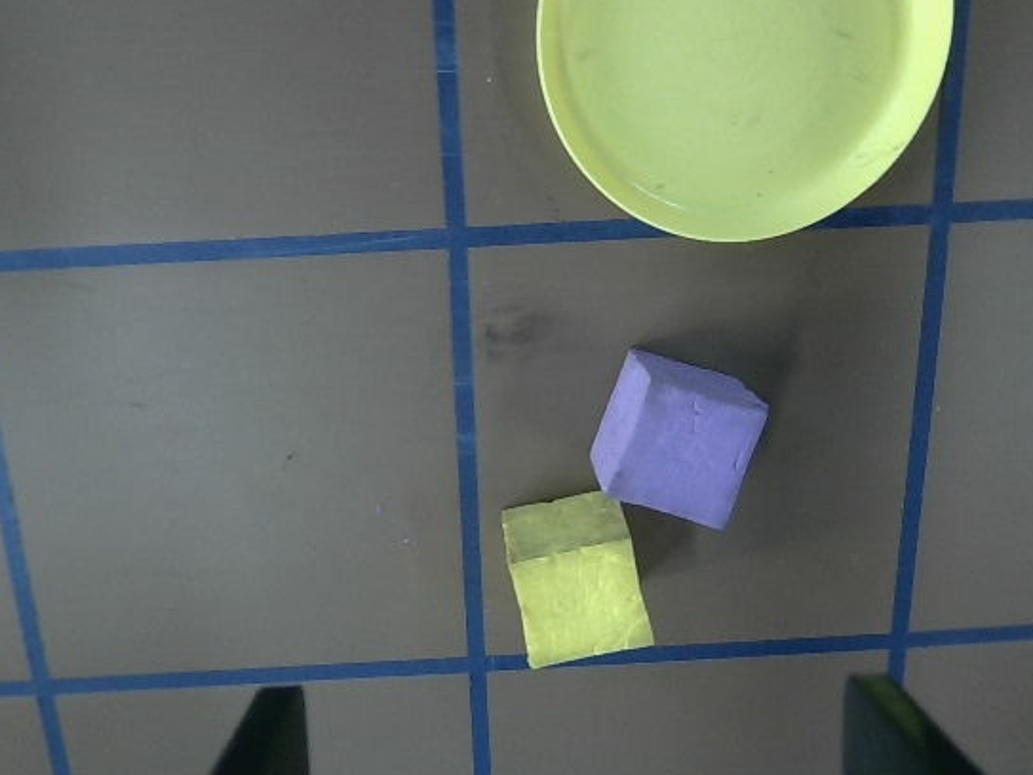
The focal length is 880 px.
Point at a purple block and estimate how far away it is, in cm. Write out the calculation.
Position in the image: (682, 427)
Edges: (605, 412), (746, 465)
Apparent span = sqrt((746 - 605)^2 + (465 - 412)^2) = 151 px
True span ≈ 7.4 cm
Depth = focal length * true span / apparent span = 880 * 7.4 / 151 = 43.1 cm
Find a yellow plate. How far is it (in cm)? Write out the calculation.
Position in the image: (740, 65)
Edges: (541, 77), (940, 77)
Apparent span = 940 - 541 = 399 px
True span ≈ 18.1 cm
Depth = focal length * true span / apparent span = 880 * 18.1 / 399 = 39.9 cm
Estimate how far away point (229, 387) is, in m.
0.45
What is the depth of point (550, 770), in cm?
51.8
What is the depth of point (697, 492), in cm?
40.4
